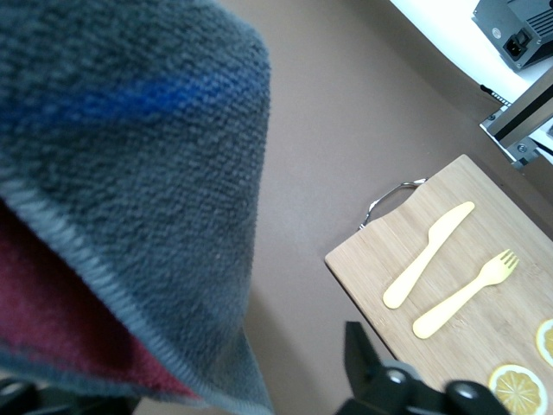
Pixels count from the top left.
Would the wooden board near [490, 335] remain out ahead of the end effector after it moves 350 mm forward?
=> No.
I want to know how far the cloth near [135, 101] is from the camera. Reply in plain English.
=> 67 mm from the camera.
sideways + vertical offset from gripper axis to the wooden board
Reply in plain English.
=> 261 mm right and 113 mm down should do it.
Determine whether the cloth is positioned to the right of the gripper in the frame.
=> No.
